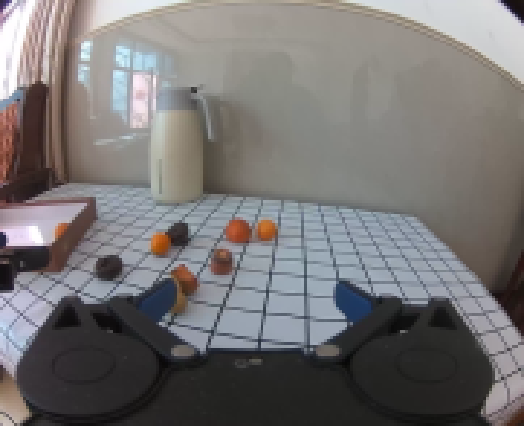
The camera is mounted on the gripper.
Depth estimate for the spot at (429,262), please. 36.5 cm
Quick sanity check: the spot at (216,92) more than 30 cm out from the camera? yes
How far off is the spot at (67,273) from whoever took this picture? 27.2 cm
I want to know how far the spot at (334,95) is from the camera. 52.5 cm
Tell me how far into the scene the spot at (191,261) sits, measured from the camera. 34.4 cm
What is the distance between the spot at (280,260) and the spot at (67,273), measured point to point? 32.6 cm
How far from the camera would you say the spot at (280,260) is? 36.4 cm
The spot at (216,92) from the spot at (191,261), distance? 45.4 cm
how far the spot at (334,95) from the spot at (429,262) 43.8 cm
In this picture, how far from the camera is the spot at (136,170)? 68.0 cm
